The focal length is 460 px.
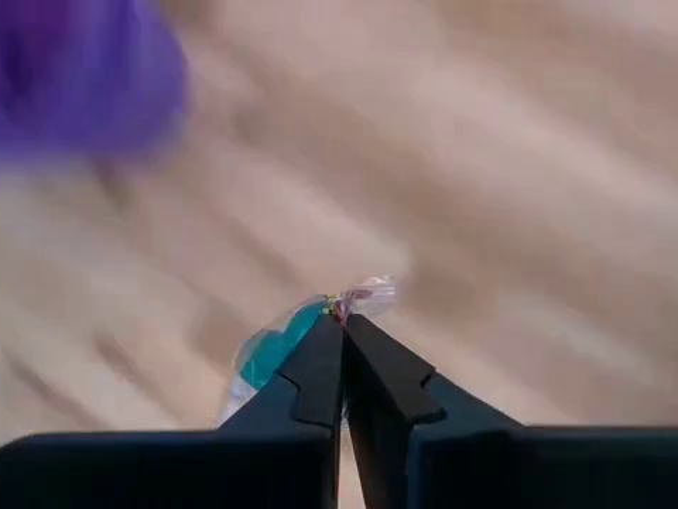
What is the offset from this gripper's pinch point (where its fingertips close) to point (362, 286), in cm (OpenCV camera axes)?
(1.1, 0.0, 17.3)

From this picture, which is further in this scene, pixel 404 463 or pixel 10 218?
pixel 10 218

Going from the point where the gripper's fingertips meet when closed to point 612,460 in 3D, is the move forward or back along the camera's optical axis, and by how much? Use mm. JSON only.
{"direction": "back", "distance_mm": 72}

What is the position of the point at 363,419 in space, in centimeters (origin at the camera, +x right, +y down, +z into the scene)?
(0.4, 3.0, 8.4)

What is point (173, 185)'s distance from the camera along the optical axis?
0.303m

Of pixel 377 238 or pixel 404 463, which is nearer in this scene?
pixel 404 463

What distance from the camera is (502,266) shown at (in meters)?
0.269

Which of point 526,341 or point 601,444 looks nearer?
point 601,444

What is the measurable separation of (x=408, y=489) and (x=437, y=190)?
0.227 meters

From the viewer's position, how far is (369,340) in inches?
3.55

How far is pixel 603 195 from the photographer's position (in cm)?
25.9

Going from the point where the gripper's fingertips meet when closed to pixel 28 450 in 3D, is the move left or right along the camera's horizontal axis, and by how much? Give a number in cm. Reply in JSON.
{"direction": "left", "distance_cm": 2.6}

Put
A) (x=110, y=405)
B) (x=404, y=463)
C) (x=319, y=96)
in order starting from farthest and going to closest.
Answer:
(x=110, y=405)
(x=319, y=96)
(x=404, y=463)

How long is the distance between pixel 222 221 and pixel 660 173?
250 millimetres

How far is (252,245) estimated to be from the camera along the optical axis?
0.967 feet

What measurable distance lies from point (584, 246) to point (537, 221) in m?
0.028

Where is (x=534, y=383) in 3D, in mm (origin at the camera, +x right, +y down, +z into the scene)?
(111, 74, 269)

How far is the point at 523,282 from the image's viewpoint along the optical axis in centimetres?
26.8

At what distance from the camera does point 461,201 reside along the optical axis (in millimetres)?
272

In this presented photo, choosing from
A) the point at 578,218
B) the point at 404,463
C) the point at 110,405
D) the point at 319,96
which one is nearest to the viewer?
the point at 404,463

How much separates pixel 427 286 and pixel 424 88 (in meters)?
0.115

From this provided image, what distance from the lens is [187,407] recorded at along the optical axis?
30.9cm

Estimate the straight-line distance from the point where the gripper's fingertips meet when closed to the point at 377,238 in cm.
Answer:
17.5

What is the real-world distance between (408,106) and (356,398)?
22.1 cm

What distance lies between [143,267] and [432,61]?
22.8 centimetres

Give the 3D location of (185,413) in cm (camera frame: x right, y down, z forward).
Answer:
(-10.6, 11.0, 30.9)

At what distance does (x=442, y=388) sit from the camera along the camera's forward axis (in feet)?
0.232
